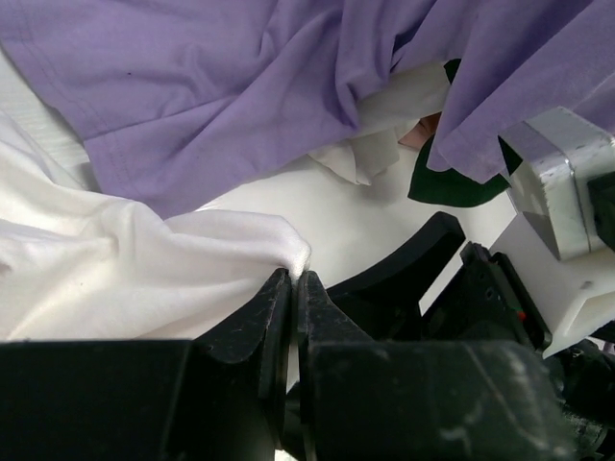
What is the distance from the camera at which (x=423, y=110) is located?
369mm

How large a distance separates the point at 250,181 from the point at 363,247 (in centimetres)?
13.3

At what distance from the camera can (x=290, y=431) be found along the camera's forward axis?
17.3 centimetres

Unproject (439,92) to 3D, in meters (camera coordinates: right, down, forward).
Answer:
(0.124, -0.137, 0.358)

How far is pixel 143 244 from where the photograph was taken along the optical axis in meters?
0.198

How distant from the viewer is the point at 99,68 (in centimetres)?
27.4

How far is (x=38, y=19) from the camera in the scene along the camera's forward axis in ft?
0.860

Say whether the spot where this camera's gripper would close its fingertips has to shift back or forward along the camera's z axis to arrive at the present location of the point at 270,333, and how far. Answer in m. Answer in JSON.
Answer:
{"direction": "back", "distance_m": 0.064}

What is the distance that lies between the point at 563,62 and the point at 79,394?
262mm

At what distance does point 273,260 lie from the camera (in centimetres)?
15.1

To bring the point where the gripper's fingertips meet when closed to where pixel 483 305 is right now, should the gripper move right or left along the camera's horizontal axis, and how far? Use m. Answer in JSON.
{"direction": "right", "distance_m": 0.074}

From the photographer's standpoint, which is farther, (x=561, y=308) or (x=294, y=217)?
(x=294, y=217)

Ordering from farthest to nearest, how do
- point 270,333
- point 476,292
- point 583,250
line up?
point 476,292 → point 583,250 → point 270,333

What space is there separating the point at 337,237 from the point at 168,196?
16.4 cm

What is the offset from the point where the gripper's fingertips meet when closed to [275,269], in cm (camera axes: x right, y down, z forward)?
(-0.8, -0.3, 0.3)

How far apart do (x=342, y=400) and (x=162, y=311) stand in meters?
0.161

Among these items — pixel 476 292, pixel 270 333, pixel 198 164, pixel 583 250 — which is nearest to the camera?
pixel 270 333

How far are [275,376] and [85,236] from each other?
191 millimetres

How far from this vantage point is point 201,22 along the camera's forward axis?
0.340 metres

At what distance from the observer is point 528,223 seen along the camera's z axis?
14.9 centimetres

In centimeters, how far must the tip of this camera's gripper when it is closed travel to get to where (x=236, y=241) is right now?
3.1

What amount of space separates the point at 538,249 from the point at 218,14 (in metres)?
0.347

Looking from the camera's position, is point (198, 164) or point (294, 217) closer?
point (198, 164)

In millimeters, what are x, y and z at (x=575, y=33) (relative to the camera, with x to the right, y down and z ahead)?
(144, -110, 202)

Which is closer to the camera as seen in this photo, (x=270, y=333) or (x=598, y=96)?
(x=270, y=333)

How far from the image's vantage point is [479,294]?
0.499 ft

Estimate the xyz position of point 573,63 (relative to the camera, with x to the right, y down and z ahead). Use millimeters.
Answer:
(144, -95, 204)
